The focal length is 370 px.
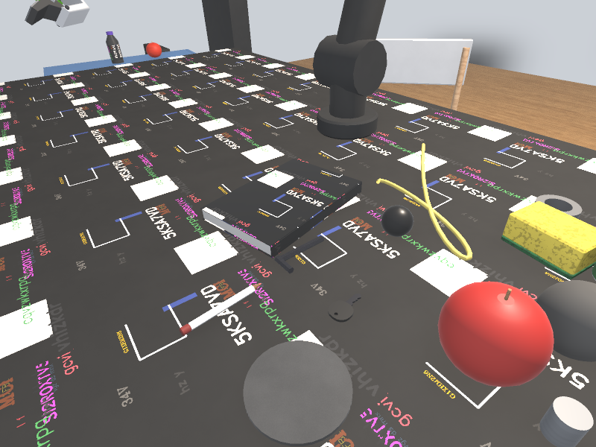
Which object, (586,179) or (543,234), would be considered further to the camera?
(586,179)

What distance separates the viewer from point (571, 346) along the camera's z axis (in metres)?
0.29

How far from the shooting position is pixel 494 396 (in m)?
0.29

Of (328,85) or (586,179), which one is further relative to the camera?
(328,85)

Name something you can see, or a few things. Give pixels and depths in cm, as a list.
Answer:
- pencil (217, 309): 37.0 cm
- sponge (552, 238): 40.0 cm
- coaster (298, 393): 29.8 cm
- ball (397, 220): 44.4 cm

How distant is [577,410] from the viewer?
10.14 inches

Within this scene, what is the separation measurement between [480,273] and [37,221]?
1.932 ft

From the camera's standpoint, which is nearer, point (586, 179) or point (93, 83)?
point (586, 179)

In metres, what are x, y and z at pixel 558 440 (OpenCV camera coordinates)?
(0.184, 0.153, 0.260)

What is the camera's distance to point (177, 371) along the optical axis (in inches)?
12.70

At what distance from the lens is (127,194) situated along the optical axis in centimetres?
58.0

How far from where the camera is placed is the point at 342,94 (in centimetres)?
70.6

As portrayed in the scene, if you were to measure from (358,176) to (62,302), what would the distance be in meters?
0.44

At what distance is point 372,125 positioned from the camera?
731mm

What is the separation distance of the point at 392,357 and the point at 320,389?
0.07 metres

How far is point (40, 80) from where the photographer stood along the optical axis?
1224mm

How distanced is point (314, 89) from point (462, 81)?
91.0 cm

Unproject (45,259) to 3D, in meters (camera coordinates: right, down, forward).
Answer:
(-0.311, 0.045, 0.454)
